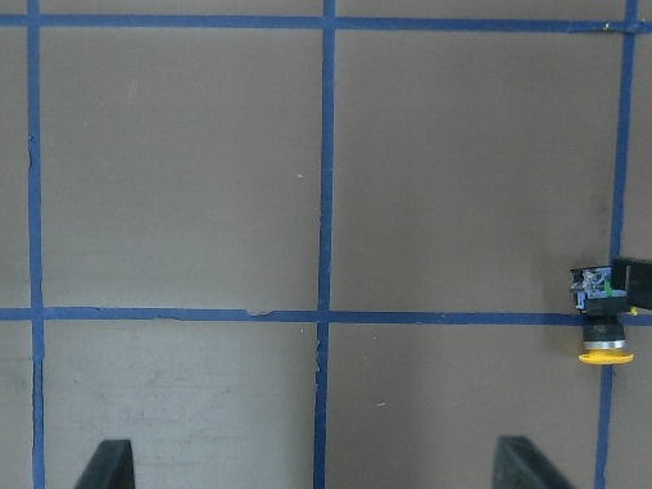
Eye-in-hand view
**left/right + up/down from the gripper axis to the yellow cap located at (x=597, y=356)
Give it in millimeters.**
right: 244 millimeters, down: 68 millimeters

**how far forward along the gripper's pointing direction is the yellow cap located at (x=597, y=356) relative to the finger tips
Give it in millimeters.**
320 millimeters

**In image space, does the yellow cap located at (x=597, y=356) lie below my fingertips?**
no

